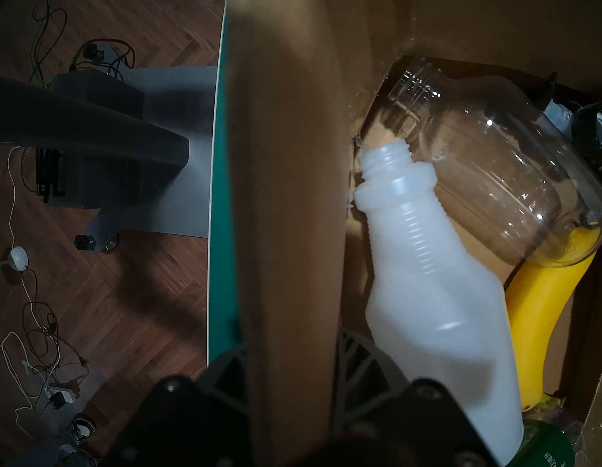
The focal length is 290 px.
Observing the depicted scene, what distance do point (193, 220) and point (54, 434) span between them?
1.734 meters

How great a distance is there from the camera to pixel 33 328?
1.194 meters

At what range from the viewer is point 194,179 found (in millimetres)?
916

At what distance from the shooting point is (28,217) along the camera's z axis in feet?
3.618

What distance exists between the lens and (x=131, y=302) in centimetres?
110.2

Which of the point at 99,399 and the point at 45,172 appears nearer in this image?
the point at 45,172

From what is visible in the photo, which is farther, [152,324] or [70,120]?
[152,324]

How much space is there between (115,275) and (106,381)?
1.829 ft

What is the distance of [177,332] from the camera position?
1101 millimetres

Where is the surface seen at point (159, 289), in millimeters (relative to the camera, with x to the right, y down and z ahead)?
(-551, 215, 1081)

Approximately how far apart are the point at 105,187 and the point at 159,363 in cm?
77.3

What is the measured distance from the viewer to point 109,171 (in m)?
0.782

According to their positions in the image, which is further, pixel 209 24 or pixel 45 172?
pixel 209 24

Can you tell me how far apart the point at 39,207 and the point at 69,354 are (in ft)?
2.305

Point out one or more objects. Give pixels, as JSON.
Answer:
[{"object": "banana", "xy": [539, 306]}, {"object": "white bottle", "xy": [437, 306]}, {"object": "clear jar", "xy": [498, 182]}]

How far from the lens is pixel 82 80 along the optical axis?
2.129 ft

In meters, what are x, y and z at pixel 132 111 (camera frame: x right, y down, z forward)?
(-0.530, -0.388, 0.856)

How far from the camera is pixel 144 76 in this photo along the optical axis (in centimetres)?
89.3
